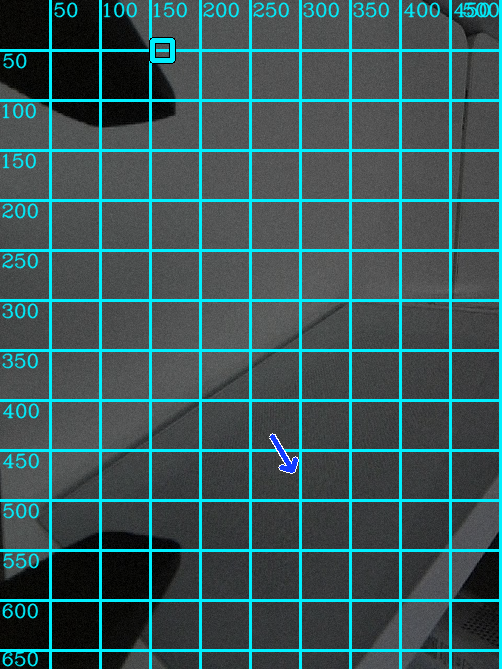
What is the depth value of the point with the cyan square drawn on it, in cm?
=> about 35.7 cm
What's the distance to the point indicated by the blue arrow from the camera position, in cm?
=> about 30.5 cm
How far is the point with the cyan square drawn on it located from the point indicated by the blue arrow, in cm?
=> about 24.1 cm
